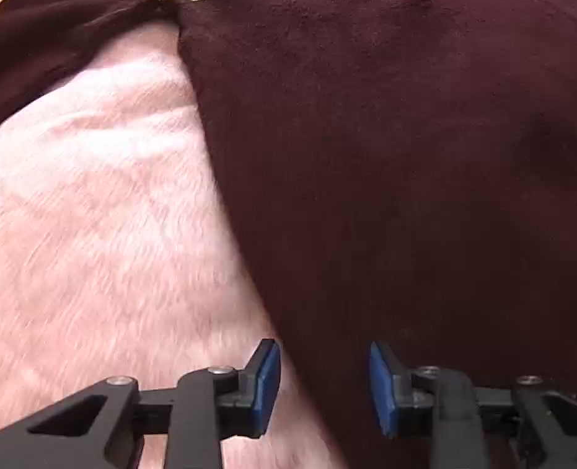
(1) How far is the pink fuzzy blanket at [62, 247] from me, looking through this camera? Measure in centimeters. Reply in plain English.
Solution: From the lens, the pink fuzzy blanket at [62, 247] is about 18.7 centimeters away.
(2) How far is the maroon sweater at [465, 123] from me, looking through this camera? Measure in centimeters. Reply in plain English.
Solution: From the lens, the maroon sweater at [465, 123] is about 21.2 centimeters away.
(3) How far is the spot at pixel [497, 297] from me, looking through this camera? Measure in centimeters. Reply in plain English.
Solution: From the lens, the spot at pixel [497, 297] is about 16.8 centimeters away.
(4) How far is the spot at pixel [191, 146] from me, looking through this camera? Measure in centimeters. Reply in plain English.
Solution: From the lens, the spot at pixel [191, 146] is about 21.6 centimeters away.
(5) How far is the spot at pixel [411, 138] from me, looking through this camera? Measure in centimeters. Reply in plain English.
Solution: From the lens, the spot at pixel [411, 138] is about 20.8 centimeters away.
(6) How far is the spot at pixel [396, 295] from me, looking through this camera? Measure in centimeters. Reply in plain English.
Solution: From the lens, the spot at pixel [396, 295] is about 17.1 centimeters away.
